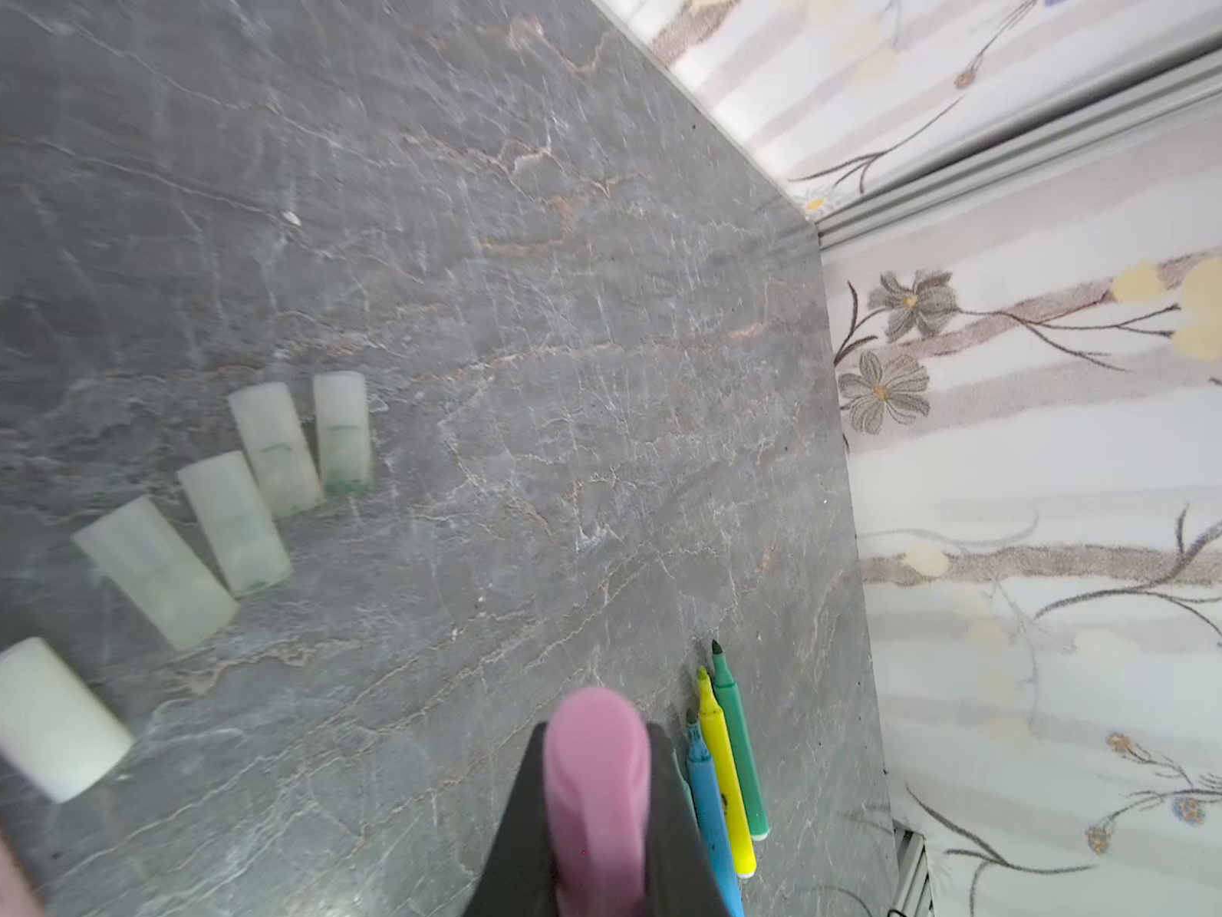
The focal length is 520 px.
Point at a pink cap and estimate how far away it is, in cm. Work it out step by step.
Pixel: (597, 743)
Edge pixels: (545, 804), (649, 804)
Size in pixels = 649 − 545 = 104 px
Actual size ≈ 1.4 cm
Depth = focal length × actual size ÷ size in pixels = 520 × 1.4 ÷ 104 = 7.0 cm
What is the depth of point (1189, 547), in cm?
49.2
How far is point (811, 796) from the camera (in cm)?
41.4
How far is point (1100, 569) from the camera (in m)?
0.53
